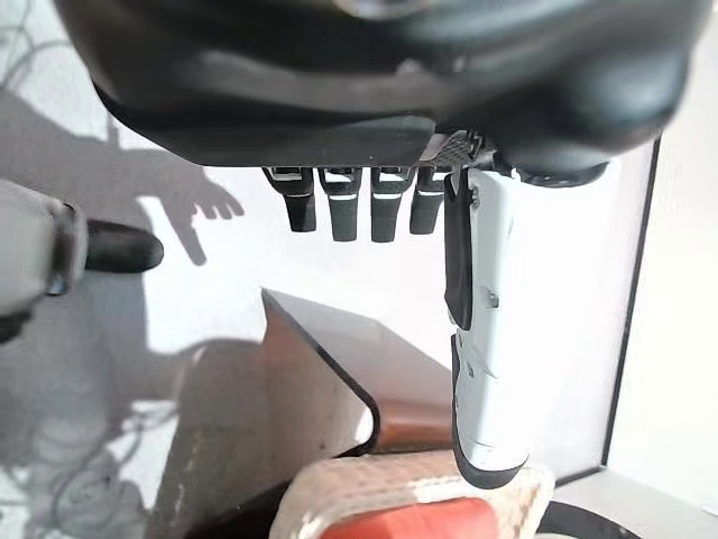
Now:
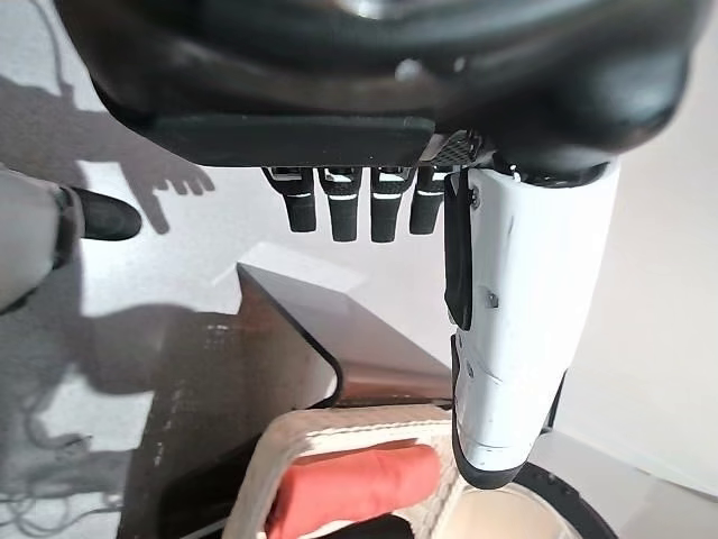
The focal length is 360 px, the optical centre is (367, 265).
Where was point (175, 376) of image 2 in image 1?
[198, 412]
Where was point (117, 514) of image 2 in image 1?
out of view
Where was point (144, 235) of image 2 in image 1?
[172, 264]
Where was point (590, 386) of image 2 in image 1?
[647, 420]
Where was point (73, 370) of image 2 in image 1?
[92, 405]
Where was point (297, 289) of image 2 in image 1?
[326, 315]
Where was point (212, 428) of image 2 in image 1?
[236, 469]
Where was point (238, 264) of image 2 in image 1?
[263, 289]
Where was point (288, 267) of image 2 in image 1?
[316, 293]
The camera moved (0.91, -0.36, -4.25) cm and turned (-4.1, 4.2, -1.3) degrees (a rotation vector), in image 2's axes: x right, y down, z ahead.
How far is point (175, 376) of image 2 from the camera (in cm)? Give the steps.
In image 1: (198, 412)
Lens distortion: small
Corrected for the turn = (198, 412) rotated by (4.1, -4.2, 1.3) degrees = (166, 384)
Parallax in x = 166 − 175 = -9 px, too small to triangulate
Estimated depth ≈ 57.3 cm
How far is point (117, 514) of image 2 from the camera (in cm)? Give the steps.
In image 1: out of view, so can't triangulate
Estimated depth ≈ 54.0 cm
